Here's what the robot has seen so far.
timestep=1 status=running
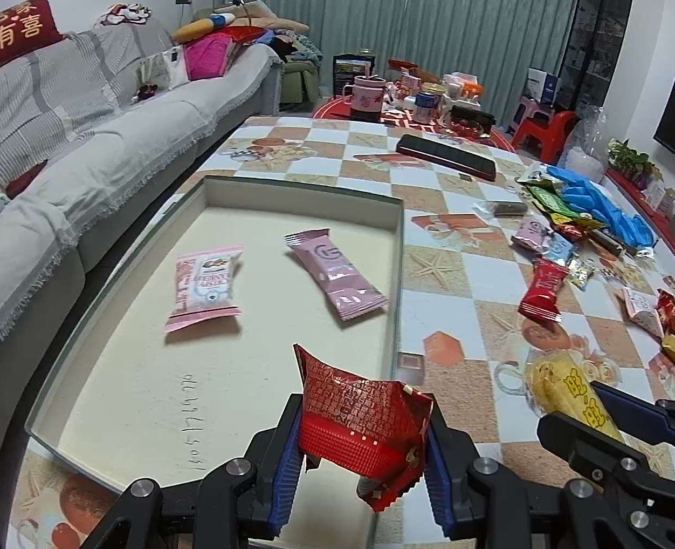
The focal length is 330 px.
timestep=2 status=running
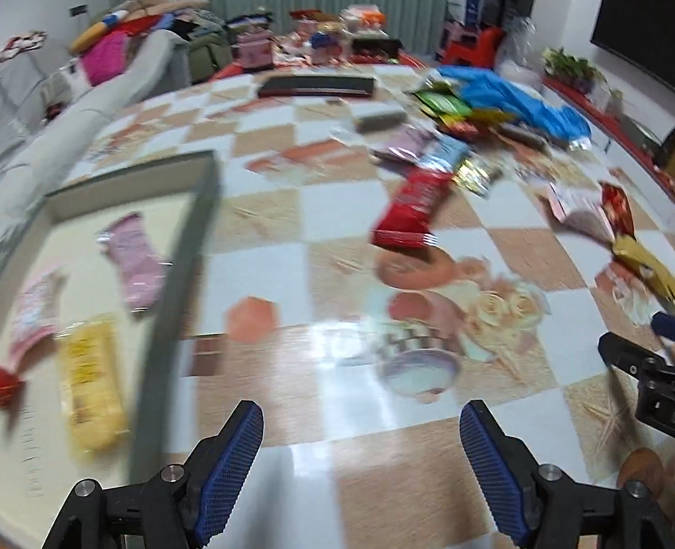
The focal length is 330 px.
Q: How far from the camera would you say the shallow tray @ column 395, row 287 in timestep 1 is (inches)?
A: 9.4 in.
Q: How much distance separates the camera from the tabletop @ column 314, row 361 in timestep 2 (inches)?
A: 6.3 in.
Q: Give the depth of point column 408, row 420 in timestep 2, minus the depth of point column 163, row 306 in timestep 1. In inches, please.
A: -3.6 in.
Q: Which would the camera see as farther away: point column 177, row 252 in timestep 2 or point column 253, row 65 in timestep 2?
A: Point column 253, row 65 in timestep 2.
